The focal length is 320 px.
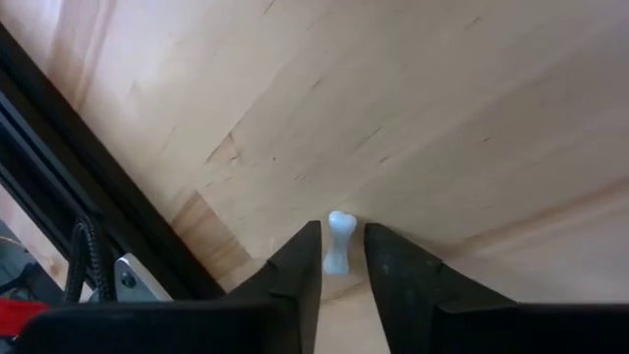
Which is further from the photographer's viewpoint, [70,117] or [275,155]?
[70,117]

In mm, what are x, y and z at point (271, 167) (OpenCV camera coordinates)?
(-17, -4, 116)

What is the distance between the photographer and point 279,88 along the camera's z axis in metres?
0.101

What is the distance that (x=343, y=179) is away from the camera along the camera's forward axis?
0.343 feet

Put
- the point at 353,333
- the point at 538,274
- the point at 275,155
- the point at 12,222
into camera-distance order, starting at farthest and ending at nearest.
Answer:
the point at 12,222 > the point at 353,333 > the point at 275,155 > the point at 538,274

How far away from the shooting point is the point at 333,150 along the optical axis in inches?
4.01

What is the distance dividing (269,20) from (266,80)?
1.8cm

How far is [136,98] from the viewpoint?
0.433ft

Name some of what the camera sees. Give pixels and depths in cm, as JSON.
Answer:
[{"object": "small white bone", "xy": [337, 243], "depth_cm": 11.3}]

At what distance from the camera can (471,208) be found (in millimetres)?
90

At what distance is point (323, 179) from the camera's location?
10.8 cm

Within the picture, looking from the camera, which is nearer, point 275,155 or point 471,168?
point 471,168

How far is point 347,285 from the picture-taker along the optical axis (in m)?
0.123

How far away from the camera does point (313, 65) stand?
0.093 metres

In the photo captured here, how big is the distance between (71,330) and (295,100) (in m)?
0.080

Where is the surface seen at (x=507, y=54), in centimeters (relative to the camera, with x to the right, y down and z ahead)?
(4.4, -2.9, 7.2)

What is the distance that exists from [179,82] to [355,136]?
0.231 ft

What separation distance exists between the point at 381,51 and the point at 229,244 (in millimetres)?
104
